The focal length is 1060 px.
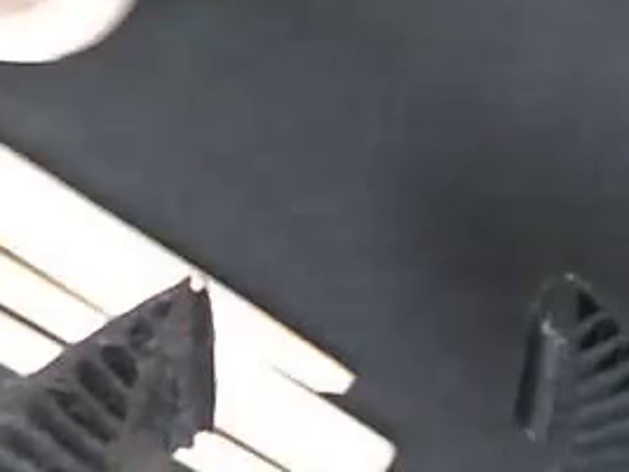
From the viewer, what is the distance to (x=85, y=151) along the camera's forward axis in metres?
0.174

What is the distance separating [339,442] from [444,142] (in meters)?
0.053

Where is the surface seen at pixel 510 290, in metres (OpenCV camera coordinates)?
(0.032, 0.009, 0.178)

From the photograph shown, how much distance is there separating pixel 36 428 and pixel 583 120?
10.9 centimetres

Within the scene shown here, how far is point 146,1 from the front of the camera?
171mm

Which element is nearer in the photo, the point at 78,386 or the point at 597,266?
the point at 78,386

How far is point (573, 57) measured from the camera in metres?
0.174

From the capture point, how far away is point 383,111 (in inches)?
6.85

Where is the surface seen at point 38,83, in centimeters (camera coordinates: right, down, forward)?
(-4.5, -2.5, 17.2)

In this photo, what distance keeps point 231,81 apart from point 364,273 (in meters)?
0.039

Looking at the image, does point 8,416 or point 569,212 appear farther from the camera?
point 569,212

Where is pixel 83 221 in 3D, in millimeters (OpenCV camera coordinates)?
(-38, -2, 175)

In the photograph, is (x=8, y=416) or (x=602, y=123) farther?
(x=602, y=123)

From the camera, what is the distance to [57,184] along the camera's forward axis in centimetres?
17.4

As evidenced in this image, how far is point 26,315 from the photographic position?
17.6 centimetres

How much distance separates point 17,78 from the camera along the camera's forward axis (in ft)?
0.565

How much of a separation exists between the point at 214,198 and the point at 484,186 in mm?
44

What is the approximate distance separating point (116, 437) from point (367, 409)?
0.082 meters

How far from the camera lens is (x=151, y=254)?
0.175 m

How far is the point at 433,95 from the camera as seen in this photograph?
17.4 cm

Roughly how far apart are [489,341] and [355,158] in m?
0.038
